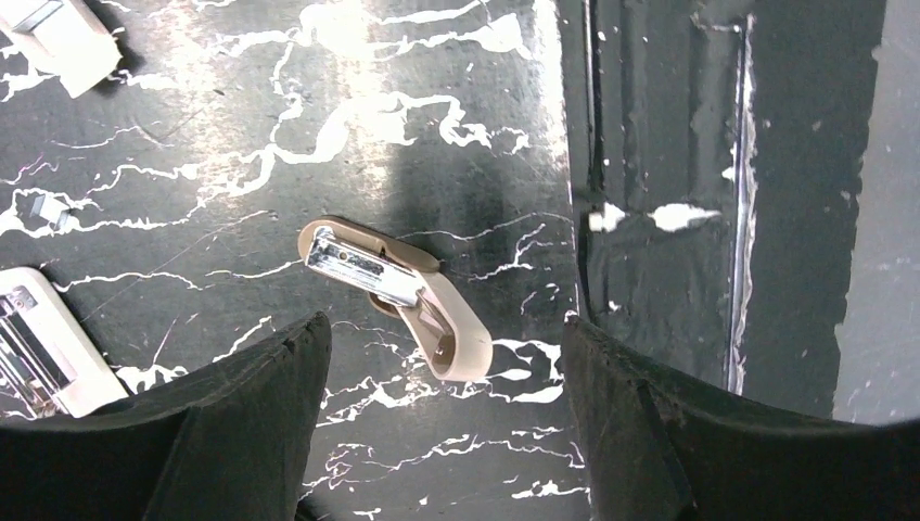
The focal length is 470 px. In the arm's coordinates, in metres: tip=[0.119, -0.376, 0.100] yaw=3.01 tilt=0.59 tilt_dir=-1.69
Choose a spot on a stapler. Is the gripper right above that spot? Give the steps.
Stapler: pixel (353, 254)
Where the gripper would land: (447, 252)
Error right in the image ≈ -0.042 m
Error up in the image ≈ 0.003 m
Image right, in the arm's axes = (cos(yaw), sin(yaw)) = (cos(3.01), sin(3.01)) = (-0.991, 0.131)
Image up, in the arm's axes = (-sin(yaw), cos(yaw)) = (-0.131, -0.991)
Move = error right × image right + error up × image up = -0.042 × (-0.991, 0.131) + 0.003 × (-0.131, -0.991) = (0.041, -0.008) m
Target = tip + move = (0.119, -0.376) + (0.041, -0.008) = (0.160, -0.384) m
Length of the move = √(0.041² + (-0.008)²) = 0.042 m
Lined up (within 0.02 m)? 0.042 ≥ 0.02, so no
